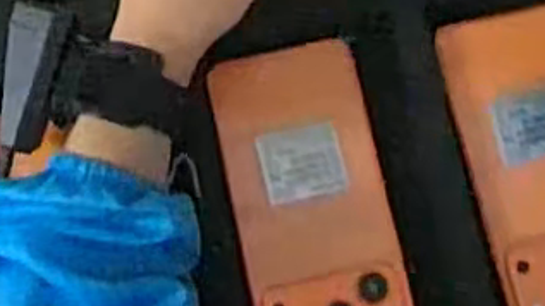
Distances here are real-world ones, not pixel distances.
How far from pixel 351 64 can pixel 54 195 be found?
167 millimetres

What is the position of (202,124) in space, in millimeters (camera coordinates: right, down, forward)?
(-35, -14, 520)

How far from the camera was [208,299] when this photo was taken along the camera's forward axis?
0.51 metres

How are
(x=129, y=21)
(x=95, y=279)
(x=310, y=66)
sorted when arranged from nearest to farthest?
1. (x=95, y=279)
2. (x=129, y=21)
3. (x=310, y=66)

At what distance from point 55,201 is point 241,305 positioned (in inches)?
4.60

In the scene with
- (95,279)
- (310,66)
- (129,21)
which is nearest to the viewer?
(95,279)

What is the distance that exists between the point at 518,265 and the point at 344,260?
0.08 m

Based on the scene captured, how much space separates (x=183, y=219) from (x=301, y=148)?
3.54 inches

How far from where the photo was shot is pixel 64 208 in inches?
17.34

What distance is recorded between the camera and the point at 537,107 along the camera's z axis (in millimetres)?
517

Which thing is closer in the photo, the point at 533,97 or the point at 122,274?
the point at 122,274

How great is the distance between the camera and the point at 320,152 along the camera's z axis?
51.9 cm

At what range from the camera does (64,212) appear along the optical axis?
43.9cm

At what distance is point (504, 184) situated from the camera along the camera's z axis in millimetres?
511

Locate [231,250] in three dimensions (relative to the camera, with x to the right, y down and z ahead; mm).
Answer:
(-20, 47, 514)

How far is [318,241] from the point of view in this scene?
0.51 m

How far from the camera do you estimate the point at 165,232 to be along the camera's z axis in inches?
17.55

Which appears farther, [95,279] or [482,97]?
[482,97]

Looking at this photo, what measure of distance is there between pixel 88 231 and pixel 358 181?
0.471 ft

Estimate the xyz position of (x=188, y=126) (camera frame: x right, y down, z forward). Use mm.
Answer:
(-42, -13, 517)

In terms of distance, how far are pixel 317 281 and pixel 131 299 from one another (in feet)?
0.34

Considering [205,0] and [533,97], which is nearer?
[205,0]

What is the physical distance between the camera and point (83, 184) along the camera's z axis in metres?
0.45
